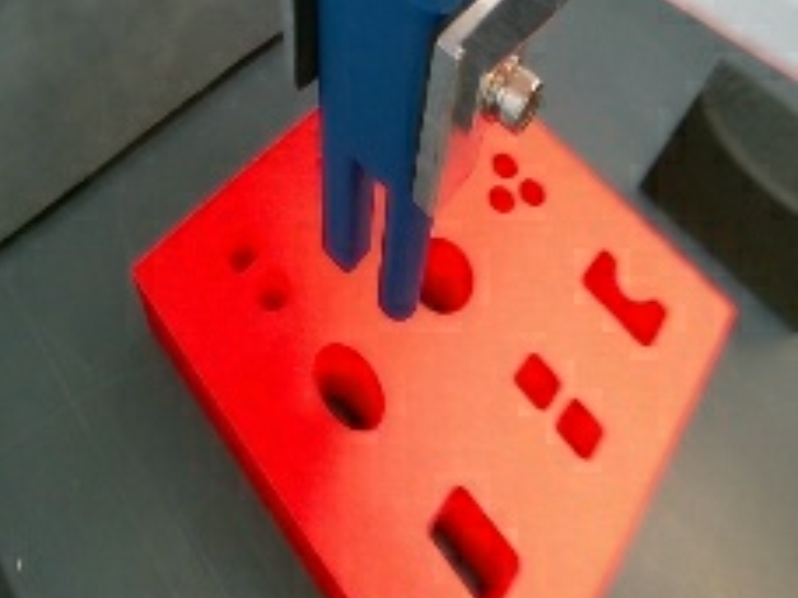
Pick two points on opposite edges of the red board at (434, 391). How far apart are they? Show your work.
Actual size ~ 23.4 cm
Opposite edges: (282, 519), (639, 221)
Size in the image = sqrt((639 - 282)**2 + (519 - 221)**2) = 465 px
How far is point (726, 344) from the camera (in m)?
0.344
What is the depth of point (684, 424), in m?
0.318
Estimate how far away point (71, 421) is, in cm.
28.8
